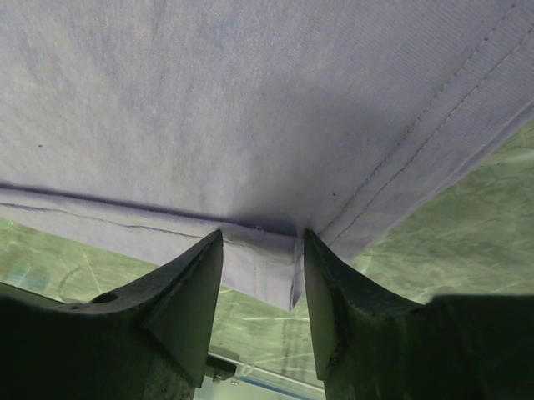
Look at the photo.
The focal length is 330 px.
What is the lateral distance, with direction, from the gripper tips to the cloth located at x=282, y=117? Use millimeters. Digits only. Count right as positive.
8
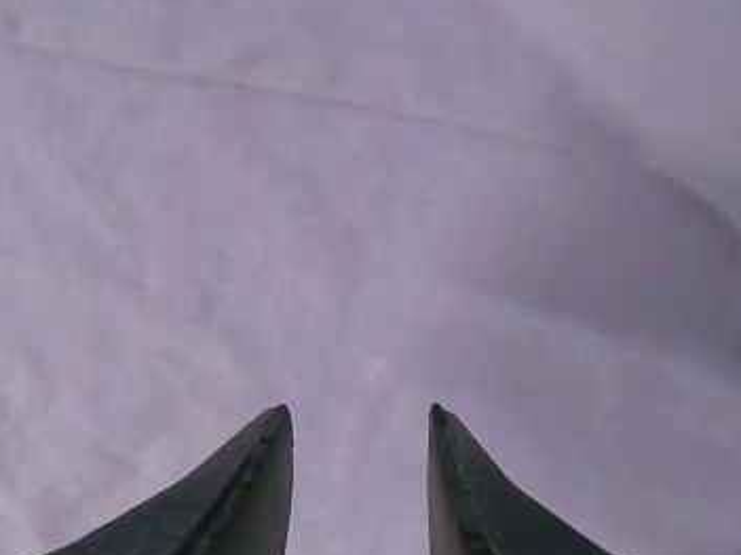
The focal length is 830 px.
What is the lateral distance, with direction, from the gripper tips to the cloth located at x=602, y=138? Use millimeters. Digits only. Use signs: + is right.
47
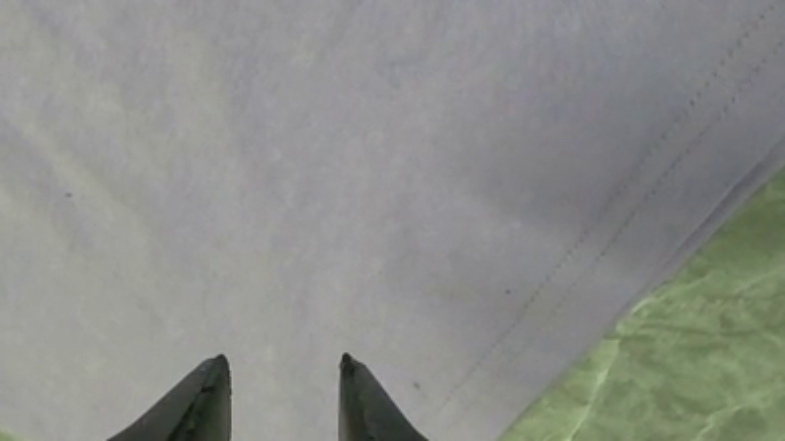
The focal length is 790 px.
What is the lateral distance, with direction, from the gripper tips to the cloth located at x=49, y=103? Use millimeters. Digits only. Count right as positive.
-64
